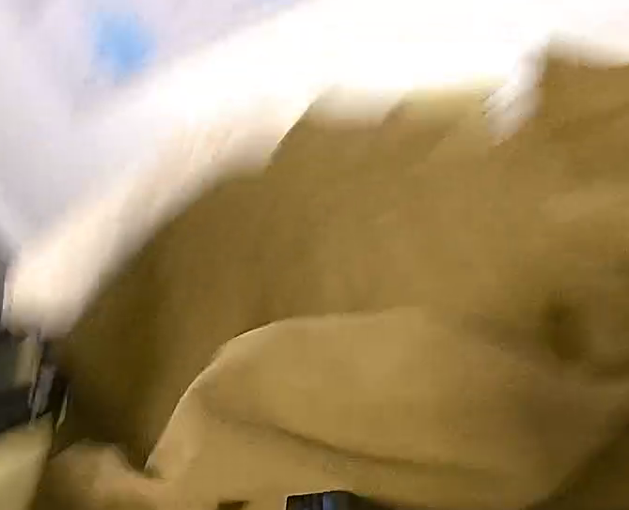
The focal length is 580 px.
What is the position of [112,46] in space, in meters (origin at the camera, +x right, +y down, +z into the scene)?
(-0.234, -0.256, 0.631)

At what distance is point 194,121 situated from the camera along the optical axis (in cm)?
65.6

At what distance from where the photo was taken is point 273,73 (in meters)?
0.530

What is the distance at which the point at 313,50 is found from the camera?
482 mm

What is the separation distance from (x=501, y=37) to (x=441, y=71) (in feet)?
0.204

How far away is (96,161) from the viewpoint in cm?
86.5

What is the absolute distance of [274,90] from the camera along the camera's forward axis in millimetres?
546

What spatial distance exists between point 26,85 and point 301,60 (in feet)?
1.810

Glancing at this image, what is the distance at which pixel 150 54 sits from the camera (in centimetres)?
60.5

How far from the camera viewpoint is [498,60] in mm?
395

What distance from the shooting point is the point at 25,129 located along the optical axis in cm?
93.4

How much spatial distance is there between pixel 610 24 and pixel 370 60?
7.67 inches

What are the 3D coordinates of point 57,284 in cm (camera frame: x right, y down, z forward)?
(-21.1, 1.7, 44.8)

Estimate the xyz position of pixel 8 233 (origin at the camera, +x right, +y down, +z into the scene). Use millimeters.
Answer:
(-811, -88, 1409)

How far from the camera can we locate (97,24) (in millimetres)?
617
